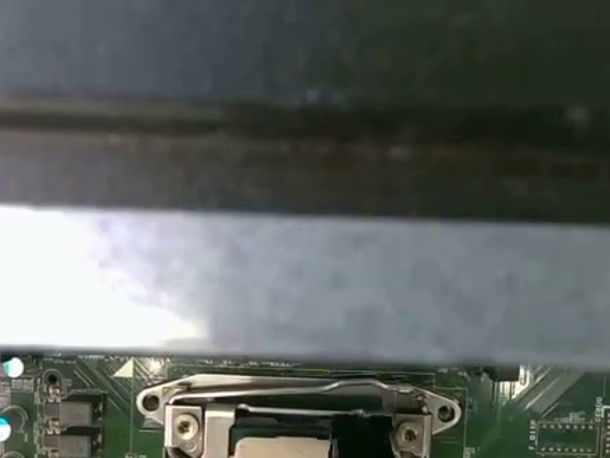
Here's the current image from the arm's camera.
viewer distance to the cover @ (300,410) ... 17 cm.
viewer distance to the point at (577,454) ... 17 cm.
viewer distance to the point at (454,435) ... 17 cm.
viewer distance to the point at (103,442) ... 18 cm.
